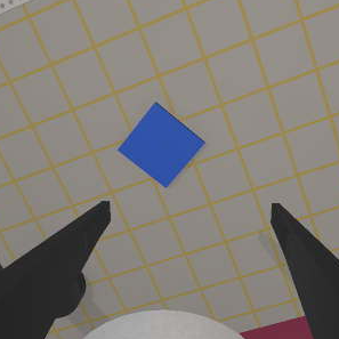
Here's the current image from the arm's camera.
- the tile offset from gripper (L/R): Left 0.047 metres
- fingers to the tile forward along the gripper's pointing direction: 0.181 metres
